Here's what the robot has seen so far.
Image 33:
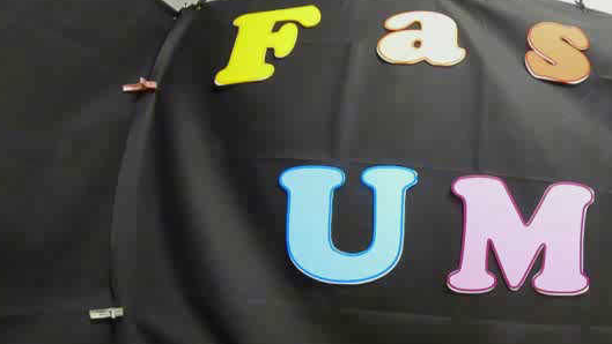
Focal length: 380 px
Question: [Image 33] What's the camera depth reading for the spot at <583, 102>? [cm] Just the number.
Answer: 75.6

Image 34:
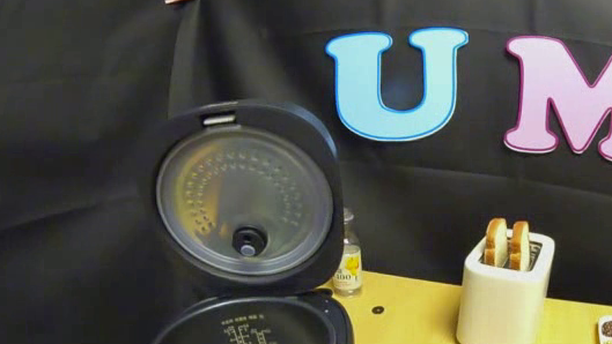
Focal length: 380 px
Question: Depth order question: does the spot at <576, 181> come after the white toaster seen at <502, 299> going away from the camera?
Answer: yes

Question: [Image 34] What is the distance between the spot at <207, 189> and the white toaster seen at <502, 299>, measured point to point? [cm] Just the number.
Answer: 42.7

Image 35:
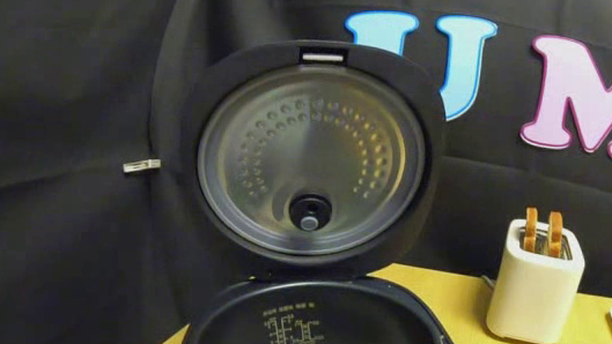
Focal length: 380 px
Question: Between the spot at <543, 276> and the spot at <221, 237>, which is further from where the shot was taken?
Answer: spot at <543, 276>

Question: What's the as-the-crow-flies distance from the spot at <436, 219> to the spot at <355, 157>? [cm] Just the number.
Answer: 50.3

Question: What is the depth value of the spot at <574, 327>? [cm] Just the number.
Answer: 46.1

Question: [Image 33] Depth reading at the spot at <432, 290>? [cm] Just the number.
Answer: 75.4

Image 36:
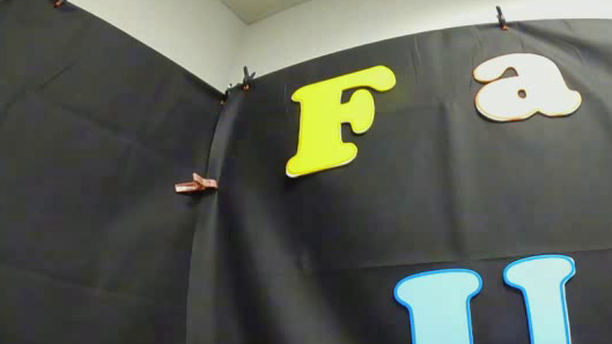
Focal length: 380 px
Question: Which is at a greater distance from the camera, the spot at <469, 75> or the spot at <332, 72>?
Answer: spot at <332, 72>

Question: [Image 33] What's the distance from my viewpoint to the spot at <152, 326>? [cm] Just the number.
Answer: 90.8

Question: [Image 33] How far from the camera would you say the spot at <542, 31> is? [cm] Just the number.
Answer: 84.8

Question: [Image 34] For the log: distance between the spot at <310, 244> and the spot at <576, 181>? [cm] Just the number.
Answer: 58.7

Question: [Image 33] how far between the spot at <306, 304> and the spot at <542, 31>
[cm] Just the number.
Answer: 106.2

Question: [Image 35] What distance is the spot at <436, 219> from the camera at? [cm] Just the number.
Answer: 76.6

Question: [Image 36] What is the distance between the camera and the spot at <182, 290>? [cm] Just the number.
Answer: 83.0

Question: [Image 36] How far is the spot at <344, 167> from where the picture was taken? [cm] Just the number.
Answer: 89.0

